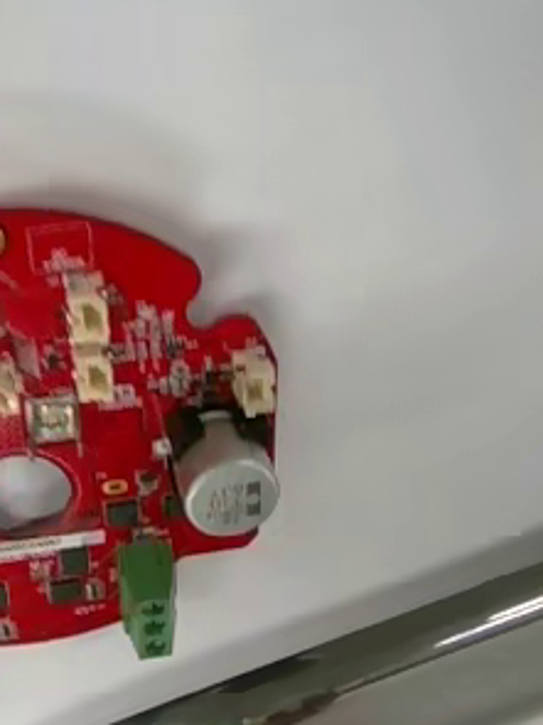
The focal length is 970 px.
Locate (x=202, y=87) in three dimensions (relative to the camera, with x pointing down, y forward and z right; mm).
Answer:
(-44, 154, -11)

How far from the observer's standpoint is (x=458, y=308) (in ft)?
0.598

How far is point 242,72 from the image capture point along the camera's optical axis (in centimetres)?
15.5

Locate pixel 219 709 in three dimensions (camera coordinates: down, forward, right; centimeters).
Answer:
(7.2, 20.1, -1.1)

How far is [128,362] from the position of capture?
0.514 ft

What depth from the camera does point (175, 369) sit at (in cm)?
16.0

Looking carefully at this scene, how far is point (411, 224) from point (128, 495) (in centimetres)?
6.9

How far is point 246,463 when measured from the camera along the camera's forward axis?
154mm

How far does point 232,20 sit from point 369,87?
0.084ft

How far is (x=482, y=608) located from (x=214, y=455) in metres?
0.083

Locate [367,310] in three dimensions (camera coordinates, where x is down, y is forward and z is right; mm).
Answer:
(-9, 178, 17)

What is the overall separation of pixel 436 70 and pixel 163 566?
98mm

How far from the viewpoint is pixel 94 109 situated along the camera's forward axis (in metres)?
0.151

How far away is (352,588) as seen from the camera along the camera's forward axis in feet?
0.664

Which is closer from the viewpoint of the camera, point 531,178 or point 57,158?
point 57,158

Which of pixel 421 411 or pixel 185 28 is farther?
pixel 421 411

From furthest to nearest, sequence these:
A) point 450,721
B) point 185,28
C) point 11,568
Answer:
point 450,721 → point 11,568 → point 185,28

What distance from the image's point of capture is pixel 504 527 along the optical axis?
0.206 meters

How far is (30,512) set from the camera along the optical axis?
0.571 ft

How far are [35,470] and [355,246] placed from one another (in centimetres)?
6.9

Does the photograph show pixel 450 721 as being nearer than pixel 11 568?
No

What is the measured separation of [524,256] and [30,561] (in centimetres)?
10.6

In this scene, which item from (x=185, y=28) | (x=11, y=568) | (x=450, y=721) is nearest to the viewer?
(x=185, y=28)
